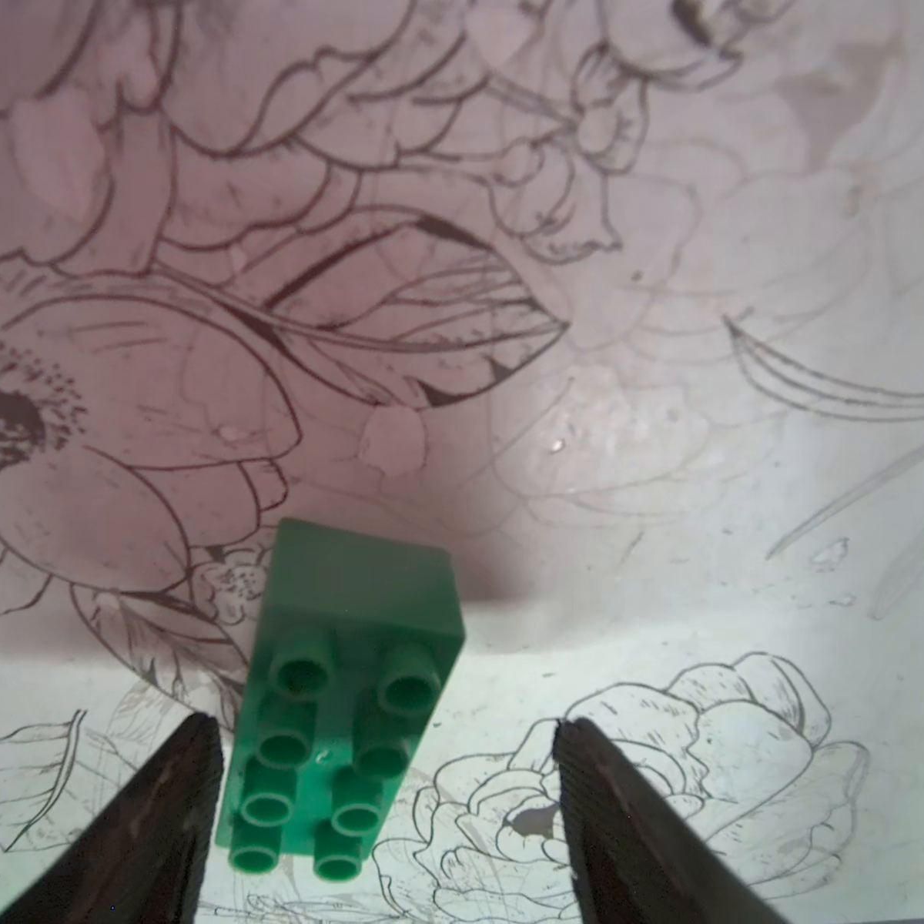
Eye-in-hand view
**Question:** Please state the horizontal and vertical adjustment that aligns the gripper's axis with the green brick located at (358, 643).
A: 0.2 inches to the left and 1.1 inches up
B: 0.2 inches to the left and 1.1 inches down
**Answer:** A

